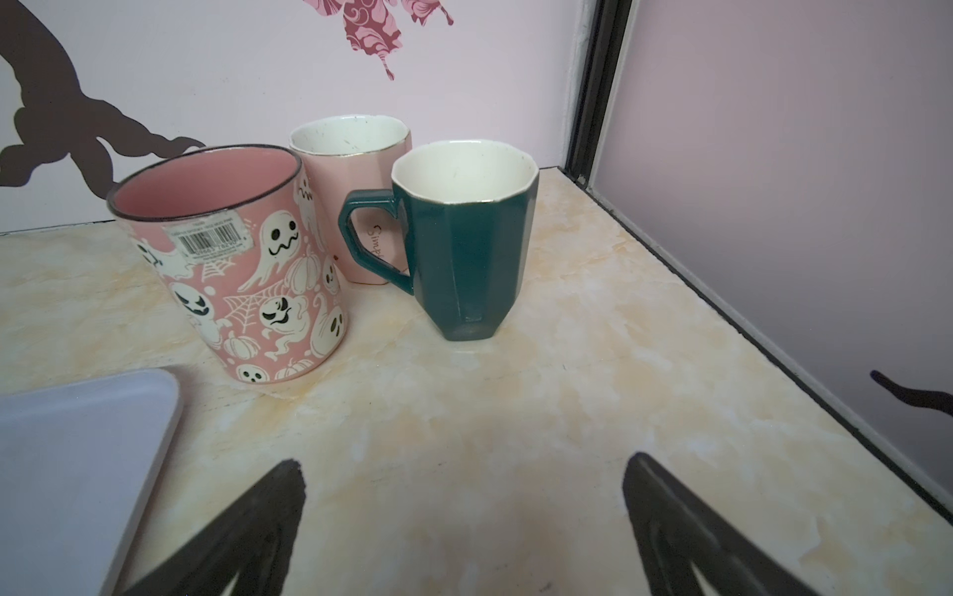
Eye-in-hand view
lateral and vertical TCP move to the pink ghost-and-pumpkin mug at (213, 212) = 4.5 inches left, 1.9 inches up
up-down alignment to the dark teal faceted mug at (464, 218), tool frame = 1.5 inches up
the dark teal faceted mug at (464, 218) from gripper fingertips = 4.7 inches
